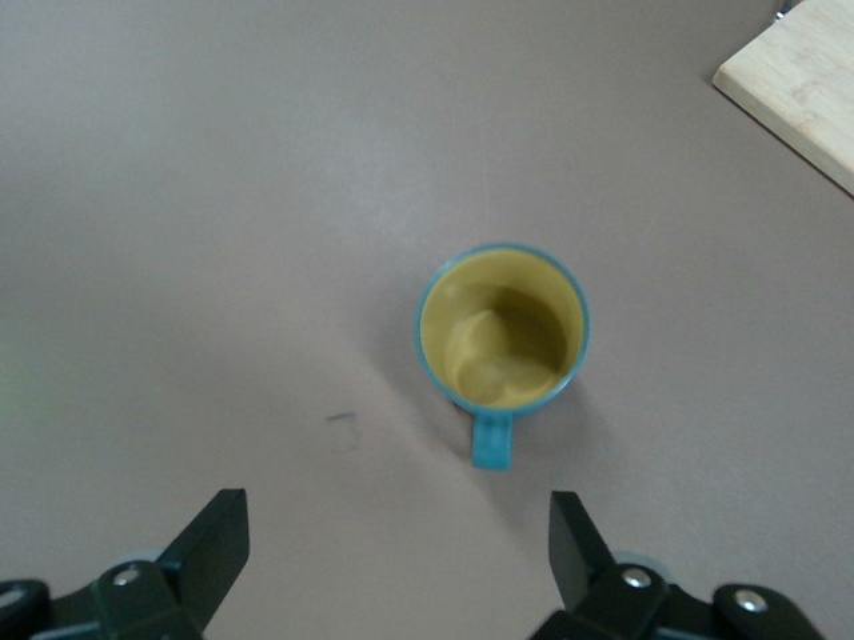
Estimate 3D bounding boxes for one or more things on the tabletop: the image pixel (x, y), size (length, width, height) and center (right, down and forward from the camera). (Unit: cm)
1. blue mug: [501, 330]; [9.8, 8.2, 9.0]; [3.6, 2.1, 29.0] cm

